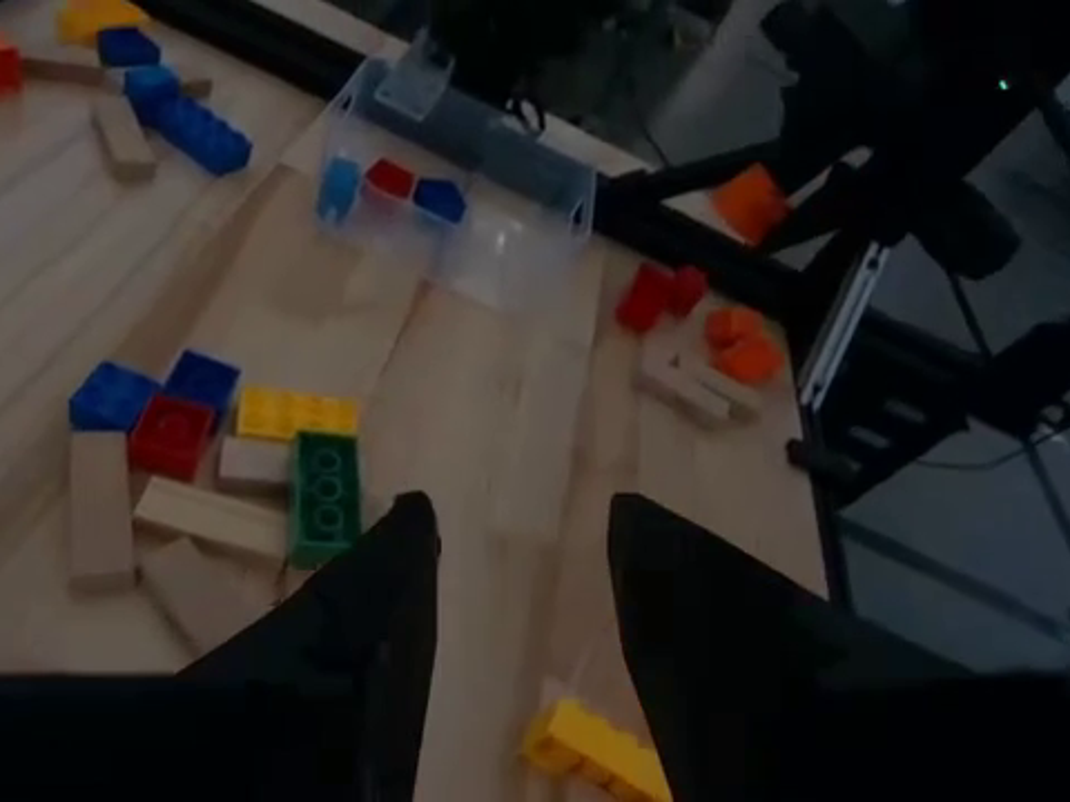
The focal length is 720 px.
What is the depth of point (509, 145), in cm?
63.0
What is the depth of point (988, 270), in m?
0.349
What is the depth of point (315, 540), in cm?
33.5
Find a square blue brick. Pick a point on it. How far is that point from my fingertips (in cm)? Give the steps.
Where the fingertips would meet: pixel (531, 533), depth: about 11.0 cm
Square blue brick: pixel (114, 393), depth: about 35.7 cm
Forward = object depth - fingertip depth = 35.7 - 11.0 = 24.7 cm
Right of the fingertips: about -18.4 cm
Down from the fingertips: about -2.6 cm
Distance = sqrt(forward^2 + right^2 + down^2) = sqrt(24.7^2 + (-18.4)^2 + (-2.6)^2) = 30.9 cm
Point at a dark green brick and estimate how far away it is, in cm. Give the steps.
Pixel: (328, 455)
Edges: (293, 500), (360, 500)
Size in the image = 360 - 293 = 67 px
Actual size: about 3.2 cm
Distance = focal length * actual size / size in the image = 720 * 3.2 / 67 = 34.4 cm
